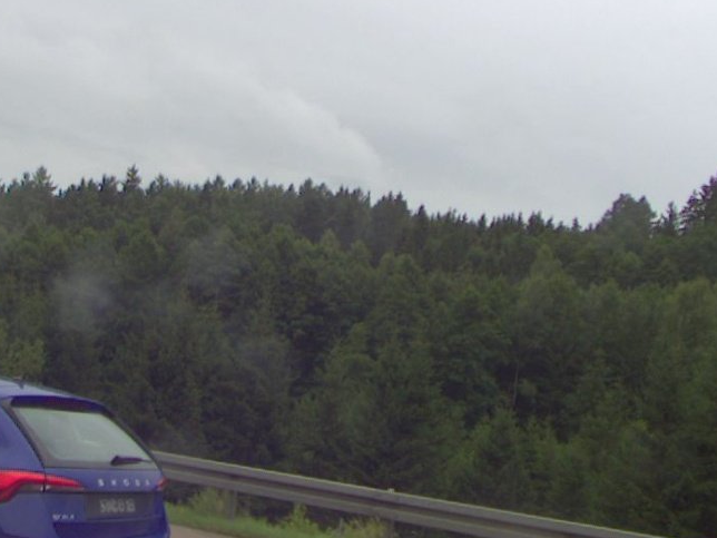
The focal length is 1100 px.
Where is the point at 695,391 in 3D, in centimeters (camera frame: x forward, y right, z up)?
(5090, 1432, -529)

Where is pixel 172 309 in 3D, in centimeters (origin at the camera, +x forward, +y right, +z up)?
(5911, -1017, -207)

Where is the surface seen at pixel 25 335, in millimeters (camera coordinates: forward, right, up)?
(58630, -18408, -3406)

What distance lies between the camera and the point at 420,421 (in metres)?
61.0

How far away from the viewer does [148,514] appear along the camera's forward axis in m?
5.18

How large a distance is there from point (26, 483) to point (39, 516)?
200mm

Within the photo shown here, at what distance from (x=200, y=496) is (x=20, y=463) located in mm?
1067

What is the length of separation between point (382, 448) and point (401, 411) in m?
2.77

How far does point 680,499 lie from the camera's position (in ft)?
162

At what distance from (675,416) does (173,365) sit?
963 inches

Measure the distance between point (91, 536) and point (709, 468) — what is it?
48188 millimetres

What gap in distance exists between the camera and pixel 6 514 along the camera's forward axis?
5.44 m

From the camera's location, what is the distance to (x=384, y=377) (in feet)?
195

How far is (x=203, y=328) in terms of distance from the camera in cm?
6265

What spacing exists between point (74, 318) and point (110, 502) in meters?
59.4

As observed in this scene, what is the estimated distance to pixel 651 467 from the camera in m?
49.9

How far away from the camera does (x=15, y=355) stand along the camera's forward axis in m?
58.9

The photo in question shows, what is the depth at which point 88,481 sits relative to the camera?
539 centimetres
